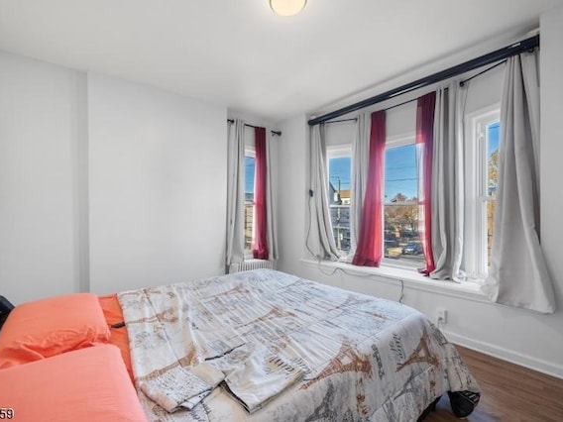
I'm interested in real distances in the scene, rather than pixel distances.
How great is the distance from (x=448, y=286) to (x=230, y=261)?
259 centimetres

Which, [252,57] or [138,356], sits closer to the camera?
[138,356]

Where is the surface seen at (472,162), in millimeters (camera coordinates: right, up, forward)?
(1909, 482, 2719)

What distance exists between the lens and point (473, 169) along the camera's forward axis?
8.88 ft

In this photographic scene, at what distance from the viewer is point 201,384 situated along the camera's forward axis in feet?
3.31

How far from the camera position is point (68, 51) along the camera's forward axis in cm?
241

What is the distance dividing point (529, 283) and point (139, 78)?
4.13 metres

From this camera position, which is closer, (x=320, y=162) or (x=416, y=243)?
(x=416, y=243)

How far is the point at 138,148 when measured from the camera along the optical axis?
3.03 metres

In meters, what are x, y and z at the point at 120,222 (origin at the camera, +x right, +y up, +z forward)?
(-1.76, -0.12, 2.91)

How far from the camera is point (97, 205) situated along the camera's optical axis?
109 inches

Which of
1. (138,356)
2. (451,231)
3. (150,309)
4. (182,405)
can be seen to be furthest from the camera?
(451,231)

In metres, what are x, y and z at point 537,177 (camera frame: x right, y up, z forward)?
(2.05, 0.27, 2.18)

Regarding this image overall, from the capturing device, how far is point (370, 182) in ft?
11.3

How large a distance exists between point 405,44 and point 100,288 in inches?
148

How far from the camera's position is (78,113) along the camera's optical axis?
2753 millimetres

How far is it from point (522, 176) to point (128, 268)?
382 centimetres

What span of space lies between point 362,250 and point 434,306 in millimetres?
1042

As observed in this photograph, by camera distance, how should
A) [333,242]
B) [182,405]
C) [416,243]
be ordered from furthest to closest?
[333,242] → [416,243] → [182,405]

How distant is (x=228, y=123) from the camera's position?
3889 mm

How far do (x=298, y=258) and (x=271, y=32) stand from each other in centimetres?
295

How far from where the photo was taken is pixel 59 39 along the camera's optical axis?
2.25m
